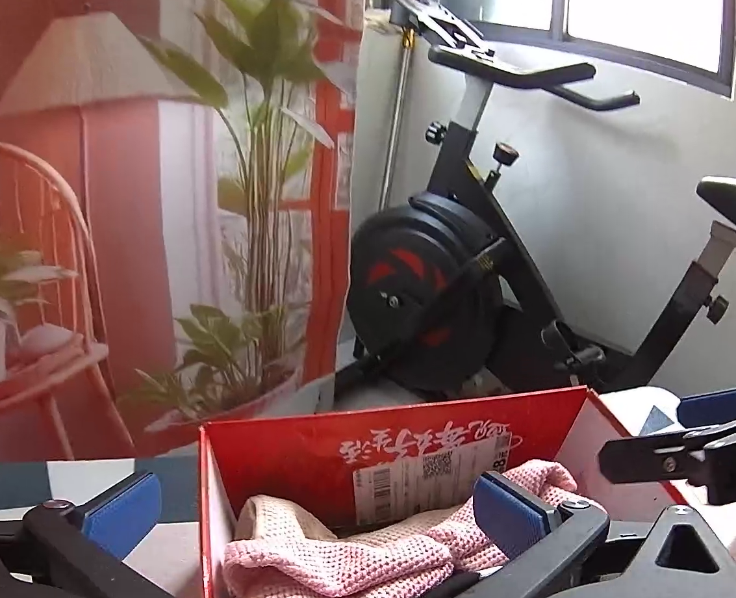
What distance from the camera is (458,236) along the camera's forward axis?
3.571 feet

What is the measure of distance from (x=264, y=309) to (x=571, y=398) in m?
0.610

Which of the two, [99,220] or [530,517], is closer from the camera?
[530,517]

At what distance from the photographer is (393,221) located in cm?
119.9

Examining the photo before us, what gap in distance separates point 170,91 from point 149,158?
9.9 centimetres

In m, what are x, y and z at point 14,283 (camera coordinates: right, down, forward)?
(-0.455, -0.034, 0.511)

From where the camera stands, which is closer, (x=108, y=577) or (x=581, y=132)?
(x=108, y=577)

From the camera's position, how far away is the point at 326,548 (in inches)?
10.08

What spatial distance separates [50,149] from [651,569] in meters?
0.661

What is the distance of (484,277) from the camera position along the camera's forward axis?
1053mm

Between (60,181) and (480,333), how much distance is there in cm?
92.1

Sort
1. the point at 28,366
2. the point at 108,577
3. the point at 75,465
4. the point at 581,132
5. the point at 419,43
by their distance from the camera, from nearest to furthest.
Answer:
the point at 108,577 < the point at 75,465 < the point at 28,366 < the point at 581,132 < the point at 419,43

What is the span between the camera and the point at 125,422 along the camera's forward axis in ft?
2.356

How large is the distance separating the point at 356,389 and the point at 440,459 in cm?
101.2

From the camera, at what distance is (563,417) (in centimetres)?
37.6

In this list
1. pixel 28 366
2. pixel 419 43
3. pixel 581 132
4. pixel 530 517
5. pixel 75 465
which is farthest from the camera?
pixel 419 43

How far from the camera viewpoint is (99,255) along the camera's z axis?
0.601 metres

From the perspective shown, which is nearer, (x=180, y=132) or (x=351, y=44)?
(x=180, y=132)

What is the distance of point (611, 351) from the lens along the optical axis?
0.917m

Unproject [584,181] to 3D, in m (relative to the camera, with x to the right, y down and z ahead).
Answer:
(0.548, -0.306, 1.121)

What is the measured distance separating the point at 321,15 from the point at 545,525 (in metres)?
0.828

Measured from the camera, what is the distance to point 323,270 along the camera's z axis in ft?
3.078

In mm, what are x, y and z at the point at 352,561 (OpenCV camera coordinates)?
(-6, 146, 244)
